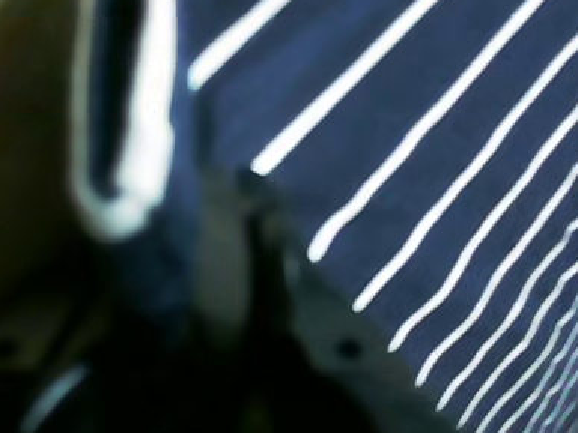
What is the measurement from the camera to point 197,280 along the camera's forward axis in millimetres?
96

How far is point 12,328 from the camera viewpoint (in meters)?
0.088

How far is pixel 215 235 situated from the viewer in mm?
102

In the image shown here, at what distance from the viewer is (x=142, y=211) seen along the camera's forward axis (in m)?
0.092

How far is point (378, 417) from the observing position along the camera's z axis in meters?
0.077

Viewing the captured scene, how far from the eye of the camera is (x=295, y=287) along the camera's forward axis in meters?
0.094

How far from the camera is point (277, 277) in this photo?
96mm

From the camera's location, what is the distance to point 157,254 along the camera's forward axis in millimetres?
94

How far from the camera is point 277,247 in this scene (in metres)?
0.101
